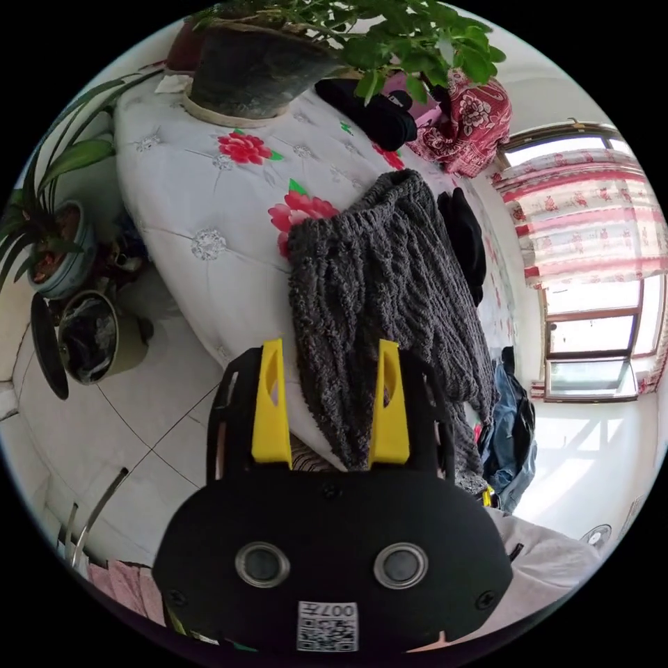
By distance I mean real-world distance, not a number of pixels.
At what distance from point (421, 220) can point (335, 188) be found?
187 mm

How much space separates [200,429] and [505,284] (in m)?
2.425

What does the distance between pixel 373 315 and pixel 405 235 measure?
172 millimetres

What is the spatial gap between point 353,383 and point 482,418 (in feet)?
2.435

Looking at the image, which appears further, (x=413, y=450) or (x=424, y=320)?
(x=424, y=320)

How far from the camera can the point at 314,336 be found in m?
0.197

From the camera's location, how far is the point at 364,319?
0.735 ft

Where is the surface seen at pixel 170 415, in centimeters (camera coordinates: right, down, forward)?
(-72.5, 33.5, 63.8)

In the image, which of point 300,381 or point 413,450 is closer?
point 413,450

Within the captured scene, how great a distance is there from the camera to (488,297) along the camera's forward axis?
82.8cm

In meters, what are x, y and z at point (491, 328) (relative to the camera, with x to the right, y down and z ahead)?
(0.815, -0.056, 0.827)

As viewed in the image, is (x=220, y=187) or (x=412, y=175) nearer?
(x=220, y=187)

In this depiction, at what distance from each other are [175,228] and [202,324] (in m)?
0.102

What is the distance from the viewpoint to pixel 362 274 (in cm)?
21.0

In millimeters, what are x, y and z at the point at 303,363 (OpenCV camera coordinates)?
(-33, 25, 202)

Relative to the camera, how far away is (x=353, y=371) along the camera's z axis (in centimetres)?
22.5

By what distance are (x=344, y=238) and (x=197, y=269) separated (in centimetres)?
14.7

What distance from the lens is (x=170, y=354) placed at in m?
0.664

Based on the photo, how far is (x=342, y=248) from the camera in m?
0.179

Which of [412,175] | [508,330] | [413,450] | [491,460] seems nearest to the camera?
[413,450]

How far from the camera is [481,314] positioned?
699 mm

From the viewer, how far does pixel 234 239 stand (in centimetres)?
16.5

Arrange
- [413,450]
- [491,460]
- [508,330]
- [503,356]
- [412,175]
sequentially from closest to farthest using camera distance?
1. [413,450]
2. [412,175]
3. [491,460]
4. [503,356]
5. [508,330]
